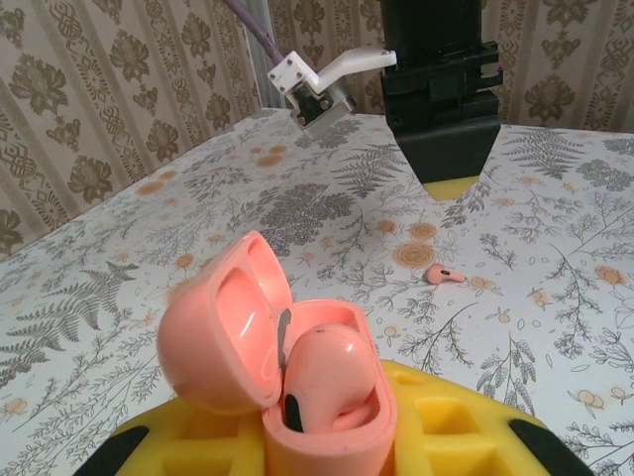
Operator: what depth is the charging case at (317, 387) at
1) 1.2 centimeters 2) 6.4 centimeters 3) 3.6 centimeters 4) 2.1 centimeters
Robot: 2
Operator: Which of these is closer to the viewer: the surface at (296, 314) or the surface at (99, 228)?
1) the surface at (296, 314) 2) the surface at (99, 228)
Robot: 1
Operator: Tell me the distance between the camera and the surface at (79, 257).
1) 87.9 centimeters 2) 123.2 centimeters 3) 62.7 centimeters 4) 44.8 centimeters
Robot: 4
Operator: Quick one: depth of the surface at (477, 100)?
1) 33.4 centimeters 2) 21.9 centimeters 3) 14.4 centimeters
Robot: 2
Operator: For this photo, is the surface at (570, 191) or the surface at (504, 354) closer to the camera?
1) the surface at (570, 191) 2) the surface at (504, 354)
Robot: 2
Operator: What is the distance between the camera and the surface at (455, 87)?
1) 20.7 centimeters 2) 11.1 centimeters 3) 5.9 centimeters 4) 38.5 centimeters
Robot: 1
Operator: Say how far the surface at (570, 191) is from the charging case at (317, 387).
1) 46.1 centimeters 2) 11.1 centimeters 3) 5.5 centimeters 4) 22.7 centimeters
Robot: 1
